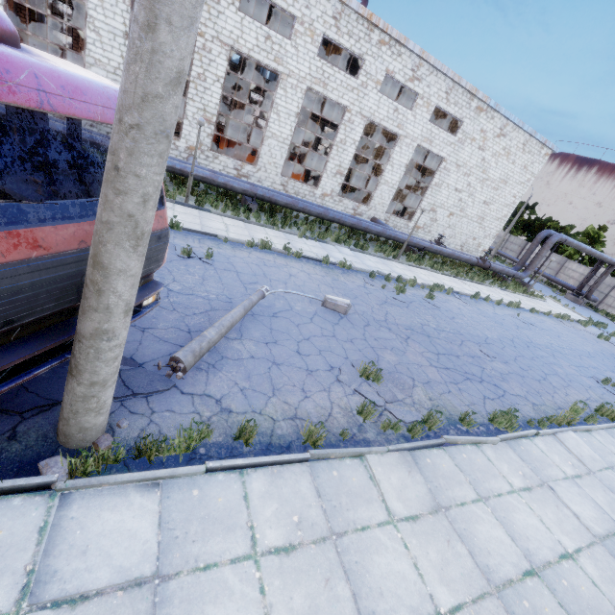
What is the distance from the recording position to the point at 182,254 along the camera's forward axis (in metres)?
9.00

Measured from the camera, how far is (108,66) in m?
14.9

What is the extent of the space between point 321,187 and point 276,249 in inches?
442

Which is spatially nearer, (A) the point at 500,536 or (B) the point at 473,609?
(B) the point at 473,609

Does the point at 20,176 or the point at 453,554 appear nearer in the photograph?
the point at 20,176

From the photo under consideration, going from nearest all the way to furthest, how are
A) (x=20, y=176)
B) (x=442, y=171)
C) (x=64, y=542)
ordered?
(x=64, y=542), (x=20, y=176), (x=442, y=171)

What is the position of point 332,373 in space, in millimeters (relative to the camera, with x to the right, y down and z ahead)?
(559, 1444, 6746)

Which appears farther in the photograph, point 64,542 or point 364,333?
point 364,333

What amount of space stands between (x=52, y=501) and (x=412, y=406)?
6.09 m

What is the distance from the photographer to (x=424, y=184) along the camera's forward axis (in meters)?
26.0

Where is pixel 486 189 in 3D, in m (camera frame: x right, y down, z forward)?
(15.34, -10.08, 26.33)

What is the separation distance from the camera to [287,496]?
4062 millimetres

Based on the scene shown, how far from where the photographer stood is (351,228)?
68.7ft

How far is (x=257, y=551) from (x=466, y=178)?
94.2ft

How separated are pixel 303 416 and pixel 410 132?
74.2ft

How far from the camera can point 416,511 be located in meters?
4.55

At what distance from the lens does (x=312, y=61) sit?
17422mm

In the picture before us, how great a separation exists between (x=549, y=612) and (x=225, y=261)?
9788mm

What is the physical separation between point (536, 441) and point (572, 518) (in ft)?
6.48

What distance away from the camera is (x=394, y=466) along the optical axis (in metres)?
5.05

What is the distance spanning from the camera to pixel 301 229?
17297mm

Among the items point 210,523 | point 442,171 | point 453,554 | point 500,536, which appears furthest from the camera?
point 442,171

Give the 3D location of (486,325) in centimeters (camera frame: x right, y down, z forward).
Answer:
(825, 82, 1416)
